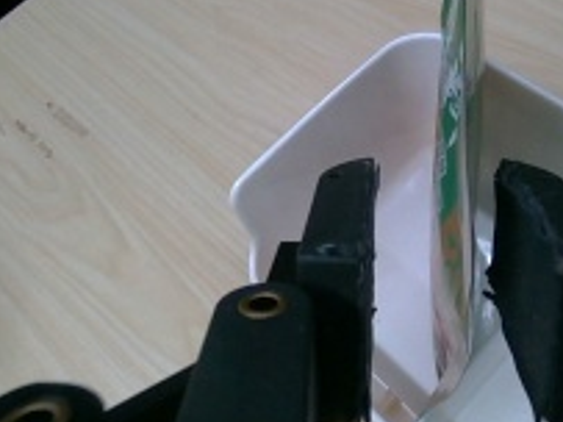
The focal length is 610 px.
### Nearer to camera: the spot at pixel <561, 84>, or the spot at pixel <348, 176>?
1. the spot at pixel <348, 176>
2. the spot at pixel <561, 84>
1. the spot at pixel <348, 176>

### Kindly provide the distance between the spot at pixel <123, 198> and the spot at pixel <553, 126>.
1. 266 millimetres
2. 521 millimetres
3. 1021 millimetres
1. 266 millimetres

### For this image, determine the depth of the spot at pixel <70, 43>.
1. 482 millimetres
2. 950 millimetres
1. 482 millimetres

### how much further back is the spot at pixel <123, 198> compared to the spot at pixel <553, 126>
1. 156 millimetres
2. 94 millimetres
1. 156 millimetres

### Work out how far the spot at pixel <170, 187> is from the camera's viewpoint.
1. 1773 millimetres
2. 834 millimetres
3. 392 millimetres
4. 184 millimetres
3. 392 millimetres

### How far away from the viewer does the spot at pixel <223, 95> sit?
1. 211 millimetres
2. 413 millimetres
2. 413 millimetres

